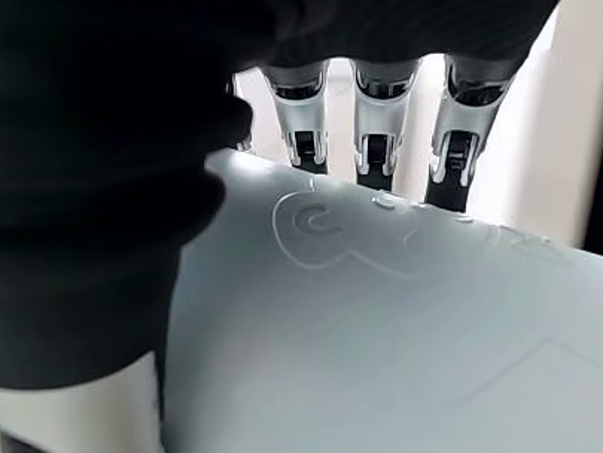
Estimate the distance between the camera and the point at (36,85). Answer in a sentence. I'd estimate 1.8in.
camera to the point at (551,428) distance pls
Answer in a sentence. The depth is 3.6in.
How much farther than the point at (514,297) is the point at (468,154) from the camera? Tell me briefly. Looks like 1.9in.
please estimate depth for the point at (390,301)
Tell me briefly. About 3.8in.
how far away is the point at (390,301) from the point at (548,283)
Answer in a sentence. I get 1.4in.
